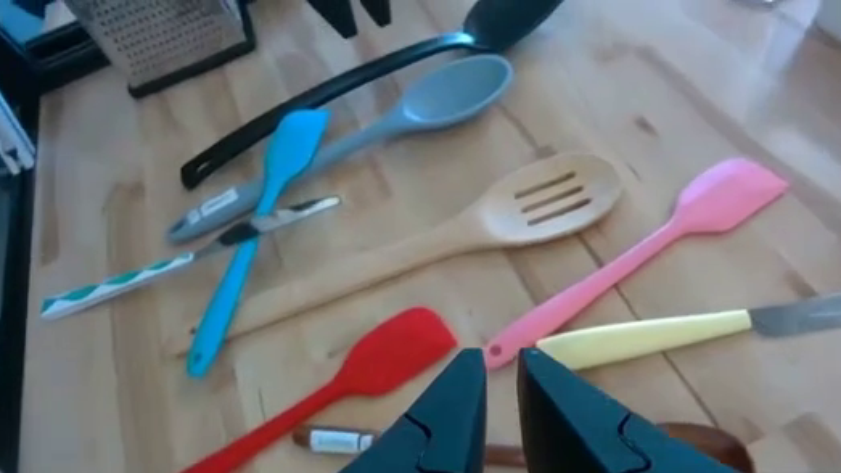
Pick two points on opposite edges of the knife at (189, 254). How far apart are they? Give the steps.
Actual size ~ 22.2 cm
Opposite edges: (40, 313), (337, 197)
Apparent size = sqrt((337 - 40)**2 + (313 - 197)**2) = 319 px
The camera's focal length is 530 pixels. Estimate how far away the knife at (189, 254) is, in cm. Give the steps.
Distance = focal length * actual size / apparent size = 530 * 22.2 / 319 = 36.9 cm
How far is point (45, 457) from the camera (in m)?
0.308
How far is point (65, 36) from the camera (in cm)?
52.9
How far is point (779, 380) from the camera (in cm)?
25.3
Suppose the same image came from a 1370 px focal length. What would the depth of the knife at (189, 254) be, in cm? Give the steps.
Distance = focal length * actual size / apparent size = 1370 * 22.2 / 319 = 95.3 cm
